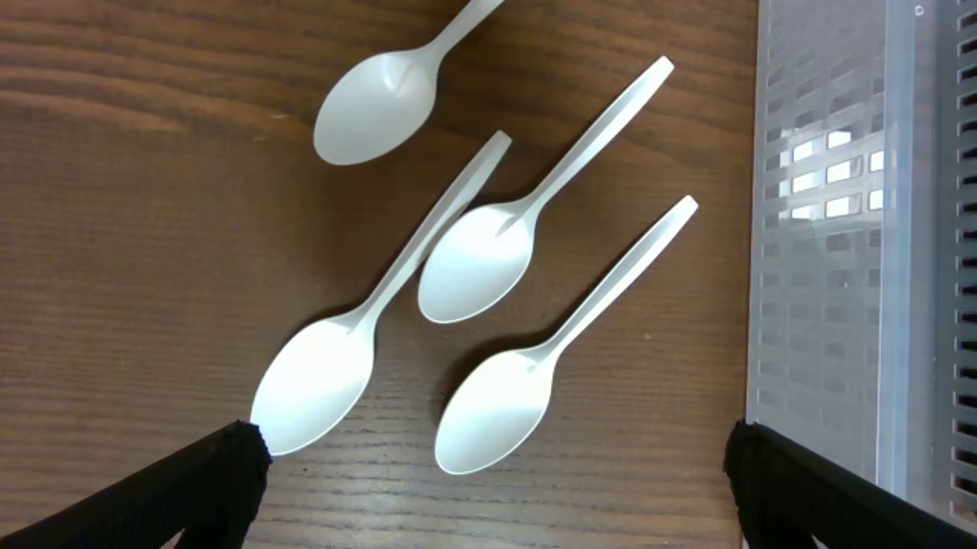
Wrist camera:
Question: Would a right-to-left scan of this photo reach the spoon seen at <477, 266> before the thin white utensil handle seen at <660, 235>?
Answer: No

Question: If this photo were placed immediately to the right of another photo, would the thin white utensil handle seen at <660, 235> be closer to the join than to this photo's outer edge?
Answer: No

